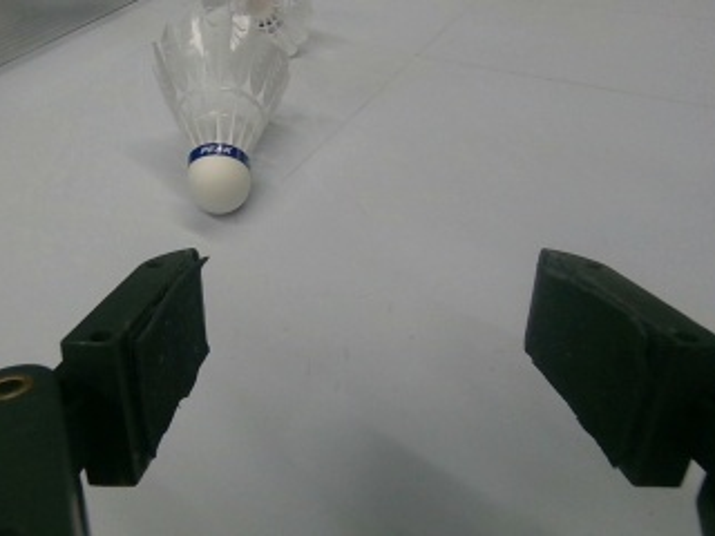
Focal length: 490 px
In this picture, how far from the camera is the shuttlecock at (224, 94), in millimetres? Digits only.
248
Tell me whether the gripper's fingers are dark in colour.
Yes, they are dark.
What distance is the point at (204, 204) from the camera at, in millimetres? Digits only.
236
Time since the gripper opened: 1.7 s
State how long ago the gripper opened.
1.7 seconds ago.
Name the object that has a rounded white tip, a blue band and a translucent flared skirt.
It is a badminton shuttlecock.
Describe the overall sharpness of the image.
Somewhat soft and slightly grainy.
Q: distance between the shuttlecock at (224, 94) and the point at (702, 190), in millimetres? Digits only.
237
Tell me by how much the point at (360, 249) is farther from the camera than the point at (211, 420). Report lengths in millimetres. Digits only.
54
